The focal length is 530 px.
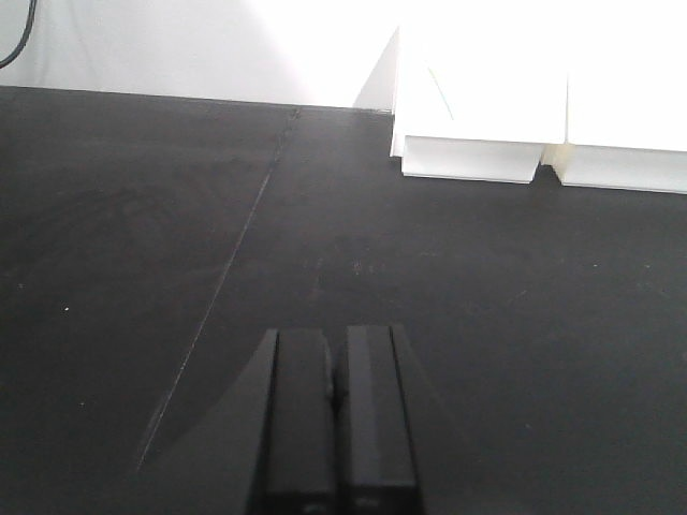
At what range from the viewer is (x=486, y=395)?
30.8 cm

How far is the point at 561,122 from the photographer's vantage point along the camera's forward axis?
1.633 ft

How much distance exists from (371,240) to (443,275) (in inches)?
2.71

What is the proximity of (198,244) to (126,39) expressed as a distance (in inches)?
16.51

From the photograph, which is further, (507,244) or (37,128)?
(37,128)

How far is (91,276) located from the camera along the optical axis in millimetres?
388

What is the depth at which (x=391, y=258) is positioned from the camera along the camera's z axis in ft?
1.38

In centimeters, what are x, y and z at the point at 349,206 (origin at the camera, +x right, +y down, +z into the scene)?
(1.3, -2.4, 48.8)

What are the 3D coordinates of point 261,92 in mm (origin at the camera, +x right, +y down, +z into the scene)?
(-103, -193, 732)

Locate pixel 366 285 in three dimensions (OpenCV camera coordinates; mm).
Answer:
(23, 40, 391)

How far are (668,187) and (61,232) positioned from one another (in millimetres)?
560

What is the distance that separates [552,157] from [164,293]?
40.2 cm

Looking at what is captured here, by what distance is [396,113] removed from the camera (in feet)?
1.68

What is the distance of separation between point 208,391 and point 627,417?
0.24m

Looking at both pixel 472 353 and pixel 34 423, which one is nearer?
pixel 34 423

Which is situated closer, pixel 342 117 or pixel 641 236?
pixel 641 236

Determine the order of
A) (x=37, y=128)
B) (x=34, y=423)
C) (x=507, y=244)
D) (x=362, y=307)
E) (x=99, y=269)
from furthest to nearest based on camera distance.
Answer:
1. (x=37, y=128)
2. (x=507, y=244)
3. (x=99, y=269)
4. (x=362, y=307)
5. (x=34, y=423)

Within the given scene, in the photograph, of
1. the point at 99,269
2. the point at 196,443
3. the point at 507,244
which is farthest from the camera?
the point at 507,244

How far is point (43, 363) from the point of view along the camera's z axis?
0.32 meters

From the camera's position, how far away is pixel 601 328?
1.184 ft

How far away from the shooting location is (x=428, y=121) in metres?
0.50

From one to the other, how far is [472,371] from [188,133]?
1.438ft

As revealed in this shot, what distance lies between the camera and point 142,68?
2.382 ft
